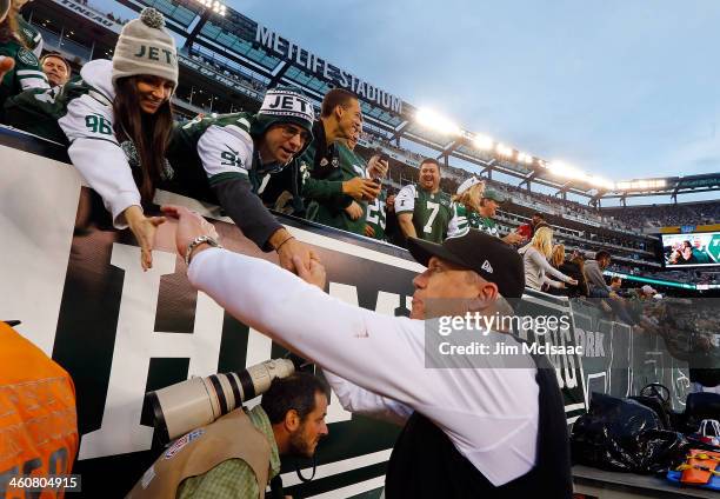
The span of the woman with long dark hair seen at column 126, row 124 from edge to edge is 0.40 metres.
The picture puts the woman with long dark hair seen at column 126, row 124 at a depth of 1.94 metres.
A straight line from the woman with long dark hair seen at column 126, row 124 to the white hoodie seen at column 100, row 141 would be 0.18 metres long.
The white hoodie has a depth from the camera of 1.79 metres.
